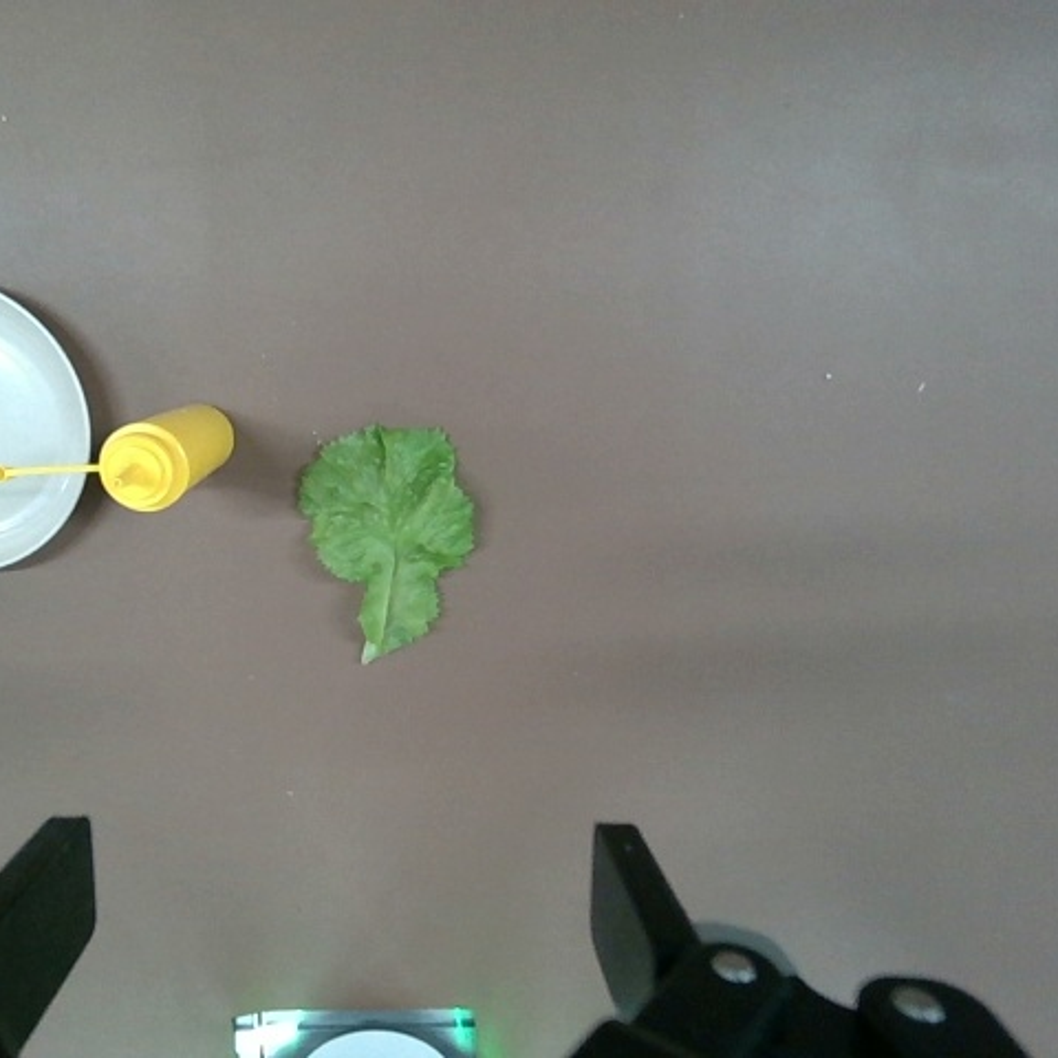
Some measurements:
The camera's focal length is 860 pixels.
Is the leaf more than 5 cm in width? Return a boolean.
True
